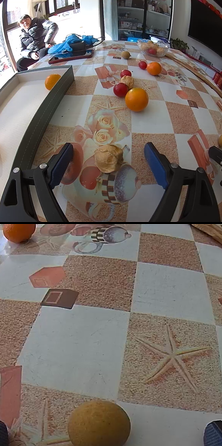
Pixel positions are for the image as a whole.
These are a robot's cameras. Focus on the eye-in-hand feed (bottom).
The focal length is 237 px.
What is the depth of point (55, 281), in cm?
18.0
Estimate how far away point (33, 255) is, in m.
0.20
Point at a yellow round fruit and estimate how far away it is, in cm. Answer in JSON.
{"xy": [98, 427], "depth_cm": 9.5}
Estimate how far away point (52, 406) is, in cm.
12.0
